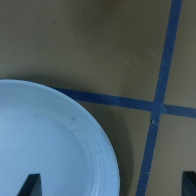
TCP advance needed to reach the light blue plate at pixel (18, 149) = 7 centimeters.
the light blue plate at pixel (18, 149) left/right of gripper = Left.
